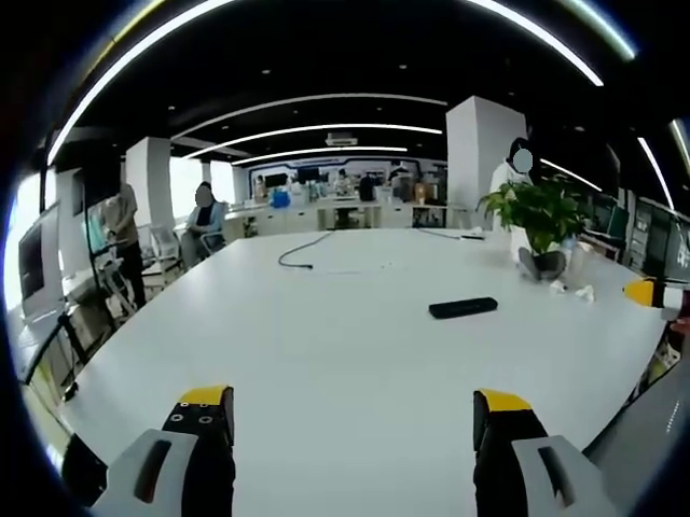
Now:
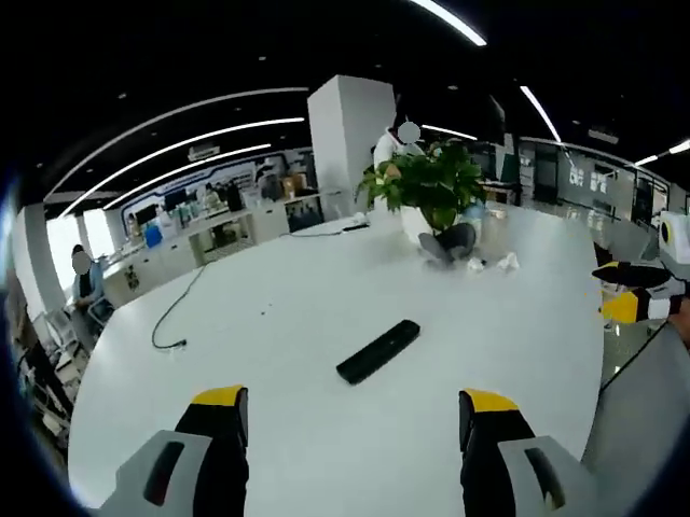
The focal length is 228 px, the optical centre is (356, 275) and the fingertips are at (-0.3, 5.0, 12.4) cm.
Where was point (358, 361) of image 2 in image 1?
[447, 307]
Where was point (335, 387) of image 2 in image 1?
[424, 317]
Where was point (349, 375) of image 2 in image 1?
[437, 313]
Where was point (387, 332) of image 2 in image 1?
[475, 299]
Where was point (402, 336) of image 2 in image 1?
[484, 305]
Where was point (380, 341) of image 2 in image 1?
[468, 301]
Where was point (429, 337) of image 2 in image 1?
[502, 315]
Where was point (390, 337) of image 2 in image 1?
[476, 302]
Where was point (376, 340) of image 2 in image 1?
[465, 301]
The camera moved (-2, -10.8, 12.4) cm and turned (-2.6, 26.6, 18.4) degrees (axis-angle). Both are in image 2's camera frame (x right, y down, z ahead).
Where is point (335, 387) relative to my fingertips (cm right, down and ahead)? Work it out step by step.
Match in image 1: (424, 317)
Lens distortion: too large to triangulate
Depth ≈ 28.8 cm
Right of the camera ≈ -2.9 cm
Down from the camera ≈ 15.5 cm
From the fingertips = (right, down, depth) - fingertips = (-2.9, 15.5, 28.8) - (-0.3, 5.0, 12.4) = (-2.6, 10.5, 16.4) cm
Would the fingertips close on that exact spot? no
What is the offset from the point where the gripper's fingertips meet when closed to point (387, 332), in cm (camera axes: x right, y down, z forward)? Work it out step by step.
Match in image 1: (475, 299)
Lens distortion: small
With the camera's turn undone = (475, 299) rotated by (2.6, -26.6, -18.4) degrees = (361, 268)
Shift in y = 268 - 332 = -64 px
Pixels from centre = 268 - 275 = -7 px
Depth = (focal length · move down - pixels from centre · move ahead) / shift = (228 · (-10.8) - (-7) · 12.4) / (-64) = (-2462.4 - (-86.8)) / (-64) = -2375.6 / (-64) = 37.1 cm
Right of the camera ≈ 5.1 cm
Down from the camera ≈ 9.5 cm
From the fingertips = (right, down, depth) - fingertips = (5.1, 9.5, 37.1) - (-0.3, 5.0, 12.4) = (5.4, 4.5, 24.7) cm
Would the fingertips close on that exact spot? no
